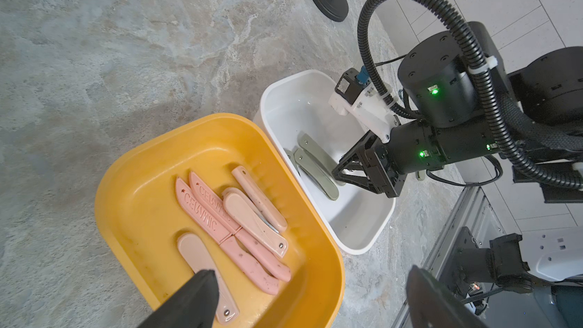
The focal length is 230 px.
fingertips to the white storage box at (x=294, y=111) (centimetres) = 31
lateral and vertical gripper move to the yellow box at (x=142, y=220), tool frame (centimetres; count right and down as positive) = [-17, 8]
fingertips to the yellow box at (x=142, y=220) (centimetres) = 22
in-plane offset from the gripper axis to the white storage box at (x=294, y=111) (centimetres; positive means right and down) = [-4, 5]
